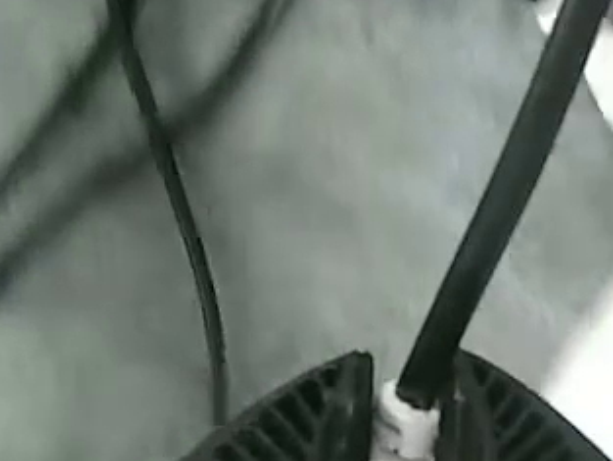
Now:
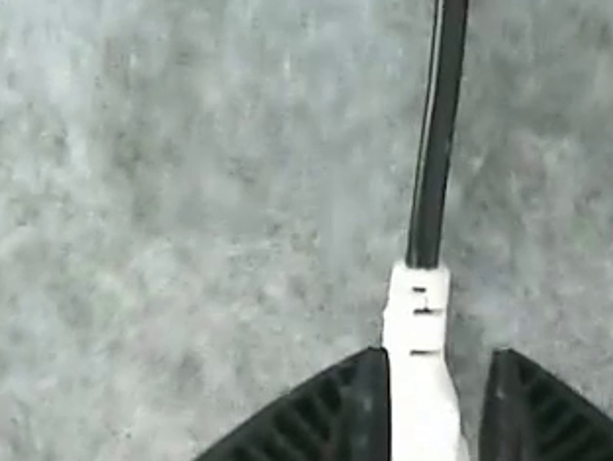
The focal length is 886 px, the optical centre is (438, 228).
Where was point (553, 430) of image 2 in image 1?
on the gripper
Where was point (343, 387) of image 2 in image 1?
on the gripper
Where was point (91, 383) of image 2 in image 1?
out of view
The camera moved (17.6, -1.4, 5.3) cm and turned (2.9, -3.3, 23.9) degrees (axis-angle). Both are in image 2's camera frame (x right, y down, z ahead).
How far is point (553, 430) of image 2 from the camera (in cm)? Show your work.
Match in image 1: it moves with the camera, so can't triangulate
Depth by eye: about 11.3 cm
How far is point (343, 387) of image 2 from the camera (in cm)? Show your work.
Match in image 1: it moves with the camera, so can't triangulate
Depth by eye: about 12.1 cm
